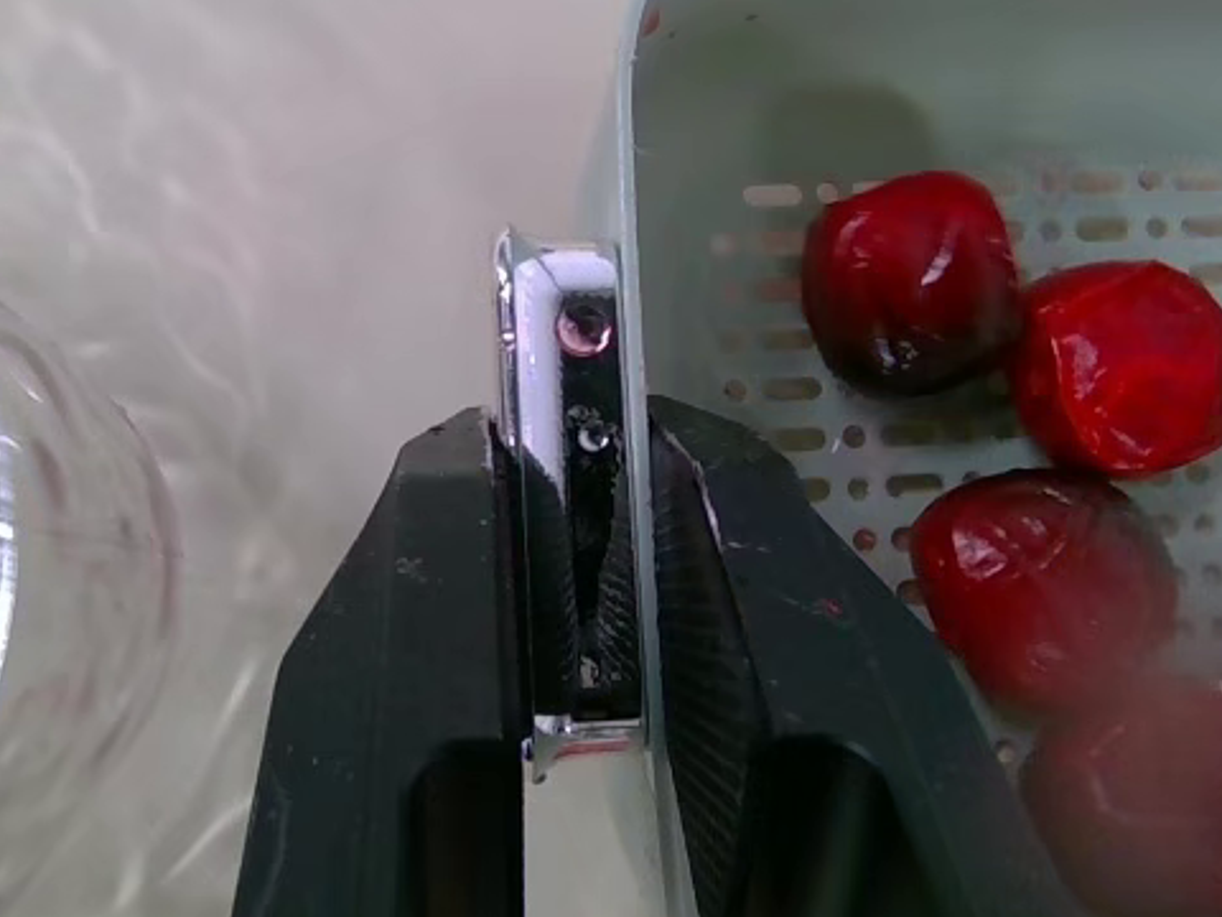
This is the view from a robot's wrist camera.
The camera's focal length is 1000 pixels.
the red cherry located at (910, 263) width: 2.6 centimetres
